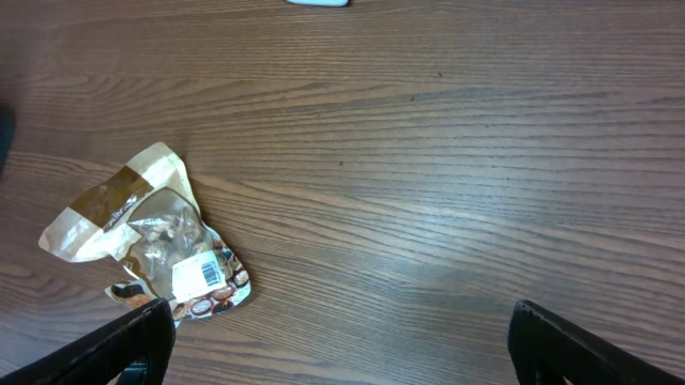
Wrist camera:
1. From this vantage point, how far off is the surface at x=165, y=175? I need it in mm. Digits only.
402
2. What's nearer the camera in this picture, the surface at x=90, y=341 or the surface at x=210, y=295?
surface at x=90, y=341
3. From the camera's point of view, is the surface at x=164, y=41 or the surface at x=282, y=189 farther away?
surface at x=164, y=41
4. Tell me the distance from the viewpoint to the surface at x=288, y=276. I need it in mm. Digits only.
361
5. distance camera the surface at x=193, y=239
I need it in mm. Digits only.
367
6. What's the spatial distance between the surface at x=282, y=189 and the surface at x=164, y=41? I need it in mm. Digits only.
282
